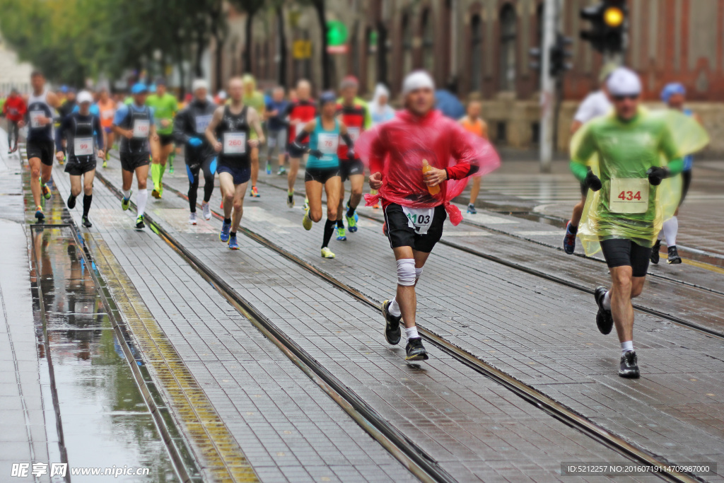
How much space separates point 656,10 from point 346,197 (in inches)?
580

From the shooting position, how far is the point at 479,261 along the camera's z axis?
41.8 feet

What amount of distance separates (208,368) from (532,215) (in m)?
11.4

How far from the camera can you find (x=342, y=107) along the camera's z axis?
44.9 feet

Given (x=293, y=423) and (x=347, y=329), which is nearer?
(x=293, y=423)

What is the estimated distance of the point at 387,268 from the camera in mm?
11977

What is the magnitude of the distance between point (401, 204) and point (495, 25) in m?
33.6

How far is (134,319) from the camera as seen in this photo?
8.80 meters

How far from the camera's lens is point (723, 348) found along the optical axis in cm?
820

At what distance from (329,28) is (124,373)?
3692cm

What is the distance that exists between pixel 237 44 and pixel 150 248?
67260mm

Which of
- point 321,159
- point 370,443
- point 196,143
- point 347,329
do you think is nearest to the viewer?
point 370,443

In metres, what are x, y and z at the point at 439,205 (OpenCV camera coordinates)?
(0.52, -0.24, 7.89)

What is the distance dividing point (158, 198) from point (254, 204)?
1709mm

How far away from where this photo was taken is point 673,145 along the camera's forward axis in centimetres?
736

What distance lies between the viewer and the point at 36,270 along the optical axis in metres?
11.2

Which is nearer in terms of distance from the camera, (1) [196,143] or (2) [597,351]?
(2) [597,351]

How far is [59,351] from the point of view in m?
7.66

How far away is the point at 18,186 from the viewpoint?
21.1 metres

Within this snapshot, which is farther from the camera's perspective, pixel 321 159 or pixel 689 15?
pixel 689 15

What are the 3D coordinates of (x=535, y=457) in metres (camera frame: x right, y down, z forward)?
(0.82, 1.02, 5.56)

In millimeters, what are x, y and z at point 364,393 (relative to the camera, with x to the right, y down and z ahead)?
(14, 866, 6723)

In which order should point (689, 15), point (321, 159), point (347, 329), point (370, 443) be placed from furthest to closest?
point (689, 15) > point (321, 159) > point (347, 329) > point (370, 443)
